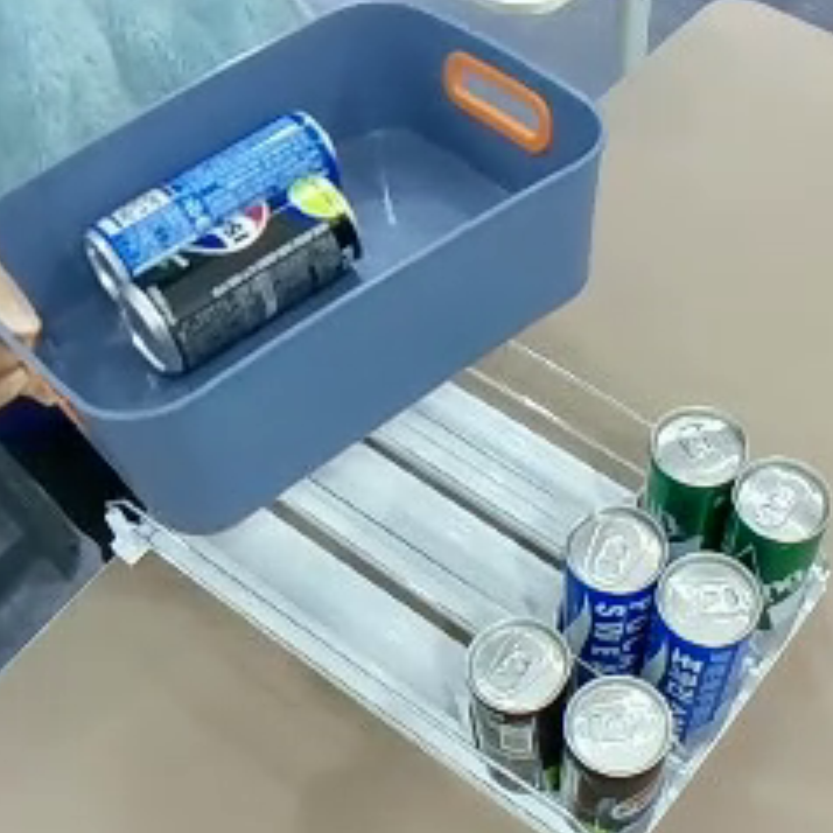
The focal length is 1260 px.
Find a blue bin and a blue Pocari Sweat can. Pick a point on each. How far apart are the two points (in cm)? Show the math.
Blue bin: at (474, 155), depth ≈ 69.4 cm
Blue Pocari Sweat can: at (614, 558), depth ≈ 61.6 cm
Gap in the image plane ≈ 24.5 cm
Depth gap = 69.4 − 61.6 = 7.8 cm
Total distance = √(gap in the image plane² + depth gap²) = √(24.5² + 7.8²) = 25.7 cm
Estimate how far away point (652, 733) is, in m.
0.590
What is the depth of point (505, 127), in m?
0.660
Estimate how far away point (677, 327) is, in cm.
86.1
